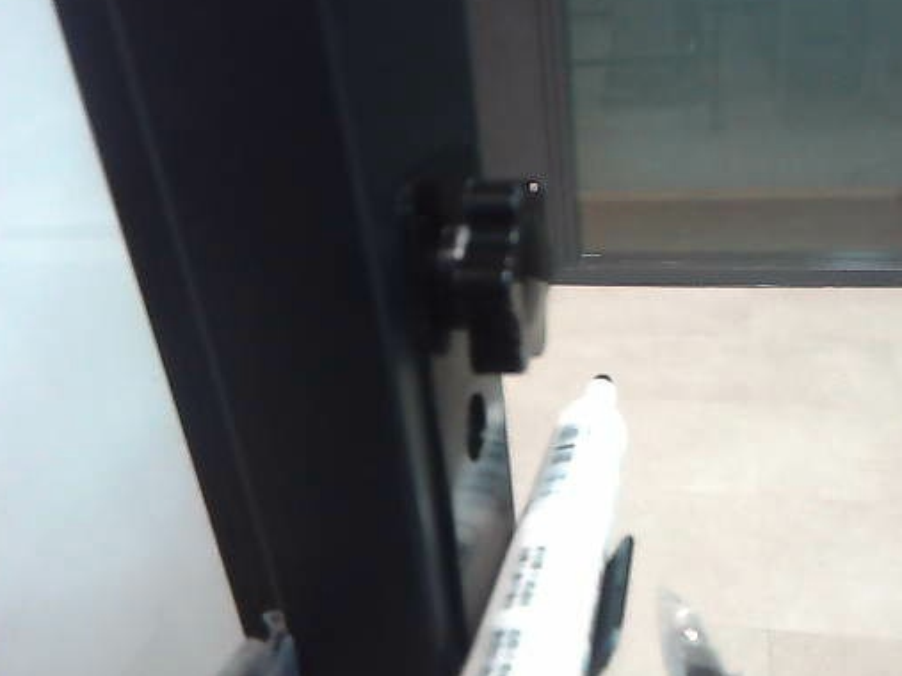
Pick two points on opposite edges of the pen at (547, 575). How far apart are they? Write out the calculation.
Physical span ≈ 2.0 cm
Opposite edges: (505, 560), (625, 605)
Span in the image = √((625 − 505)² + (605 − 560)²) = 128 px
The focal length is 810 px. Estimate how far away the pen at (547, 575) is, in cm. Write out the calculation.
Depth = focal length × physical span ÷ span in the image = 810 × 2.0 ÷ 128 = 12.7 cm
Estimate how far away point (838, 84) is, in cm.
185.5
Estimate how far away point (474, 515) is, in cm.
11.2
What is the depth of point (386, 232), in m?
0.08
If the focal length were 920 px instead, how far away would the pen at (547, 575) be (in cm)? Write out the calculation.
Depth = focal length × physical span ÷ span in the image = 920 × 2.0 ÷ 128 = 14.4 cm
